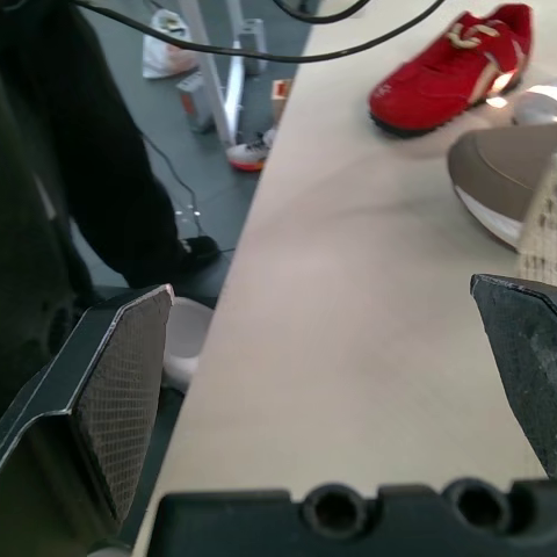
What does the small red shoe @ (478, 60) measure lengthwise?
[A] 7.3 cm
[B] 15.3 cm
B
